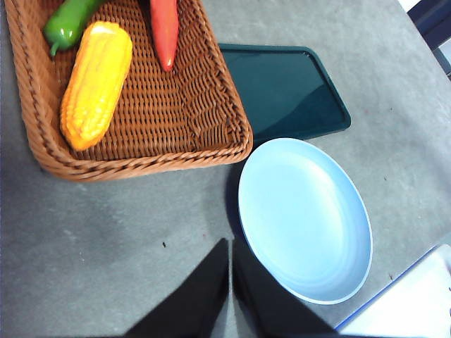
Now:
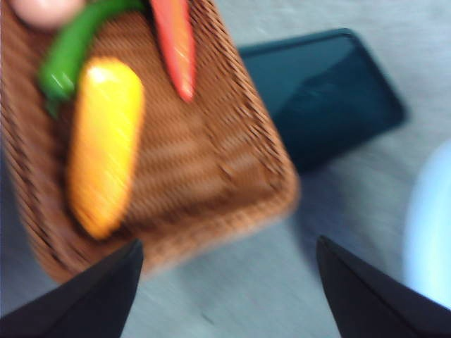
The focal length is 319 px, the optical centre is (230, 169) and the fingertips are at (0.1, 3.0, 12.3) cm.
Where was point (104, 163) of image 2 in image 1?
[93, 91]
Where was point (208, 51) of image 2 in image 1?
[191, 34]
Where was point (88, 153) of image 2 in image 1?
[81, 83]
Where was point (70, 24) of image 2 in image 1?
out of view
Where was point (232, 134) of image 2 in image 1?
[203, 100]
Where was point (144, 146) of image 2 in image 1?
[129, 100]
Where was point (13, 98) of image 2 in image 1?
[30, 34]
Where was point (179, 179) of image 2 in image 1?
[155, 132]
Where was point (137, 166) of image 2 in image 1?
[121, 115]
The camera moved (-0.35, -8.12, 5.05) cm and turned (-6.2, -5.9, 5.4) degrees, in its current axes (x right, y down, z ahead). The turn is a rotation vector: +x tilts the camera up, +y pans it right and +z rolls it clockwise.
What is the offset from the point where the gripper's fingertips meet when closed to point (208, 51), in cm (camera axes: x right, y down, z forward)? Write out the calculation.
Same point in image 1: (191, 34)
Lens distortion: small
Without the rotation = (191, 34) rotated by (6.2, 5.9, -5.4) degrees = (208, -4)
Disparity in y = -4 - 51 = -55 px
Pixels from centre = -4 - 169 = -173 px
Depth = (focal length × move down - pixels from centre × move ahead) / disparity = (319 × (-8.12) - (-173) × 5.05) / (-55) = (-2590.28 - (-873.65)) / (-55) = -1716.63 / (-55) = 31.2 cm
Right of the camera = (x - centre x) × depth / focal length = (208 - 230) × 31.2 / 319 = -2.2 cm
Down from the camera = (y - centre y) × depth / focal length = (51 - 169) × 31.2 / 319 = -11.5 cm
Offset = (right, down, depth) - fingertips = (-2.2, -11.5, 31.2) - (0.1, 3.0, 12.3) = (-2.3, -14.5, 18.9) cm
Between the fingers? no
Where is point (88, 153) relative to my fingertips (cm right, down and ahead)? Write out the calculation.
Same point in image 1: (81, 83)
Lens distortion: small
Without the rotation = (81, 83) rotated by (6.2, 5.9, -5.4) degrees = (106, 62)
Disparity in y = 62 - 153 = -91 px
Pixels from centre = 62 - 169 = -107 px
Depth = (focal length × move down - pixels from centre × move ahead) / disparity = (319 × (-8.12) - (-107) × 5.05) / (-91) = (-2590.28 - (-540.35)) / (-91) = -2049.93 / (-91) = 22.5 cm
Right of the camera = (x - centre x) × depth / focal length = (88 - 230) × 22.5 / 319 = -10.0 cm
Down from the camera = (y - centre y) × depth / focal length = (153 - 169) × 22.5 / 319 = -1.1 cm
Offset = (right, down, depth) - fingertips = (-10.0, -1.1, 22.5) - (0.1, 3.0, 12.3) = (-10.1, -4.1, 10.2) cm
Between the fingers? no
